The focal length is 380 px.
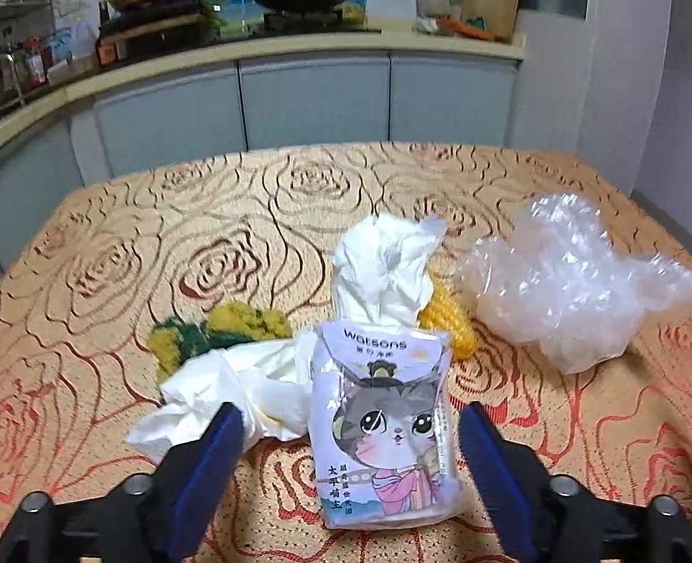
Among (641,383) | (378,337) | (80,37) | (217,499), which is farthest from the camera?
(80,37)

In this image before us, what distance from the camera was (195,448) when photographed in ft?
0.285

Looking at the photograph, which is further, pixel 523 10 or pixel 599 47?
pixel 523 10

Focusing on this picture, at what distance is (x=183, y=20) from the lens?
28.54 inches

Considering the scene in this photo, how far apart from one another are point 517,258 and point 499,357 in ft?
0.180

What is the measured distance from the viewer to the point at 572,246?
14.3 cm

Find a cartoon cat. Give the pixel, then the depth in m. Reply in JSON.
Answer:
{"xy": [386, 430], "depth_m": 0.107}

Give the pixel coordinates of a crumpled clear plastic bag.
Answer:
[567,280]

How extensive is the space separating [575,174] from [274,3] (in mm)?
920

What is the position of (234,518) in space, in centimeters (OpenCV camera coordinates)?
(-4.3, 8.9, 12.1)

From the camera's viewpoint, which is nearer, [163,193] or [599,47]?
[163,193]

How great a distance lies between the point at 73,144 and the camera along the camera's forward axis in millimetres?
729

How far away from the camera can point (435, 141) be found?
3.227 feet

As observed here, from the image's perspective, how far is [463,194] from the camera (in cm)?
31.5

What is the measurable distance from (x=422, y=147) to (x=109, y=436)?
0.386m

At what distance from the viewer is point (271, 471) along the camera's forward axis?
0.137 m

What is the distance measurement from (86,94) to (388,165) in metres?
0.795

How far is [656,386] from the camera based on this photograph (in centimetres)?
15.8

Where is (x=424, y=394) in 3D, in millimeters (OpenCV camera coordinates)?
(25, 35, 116)
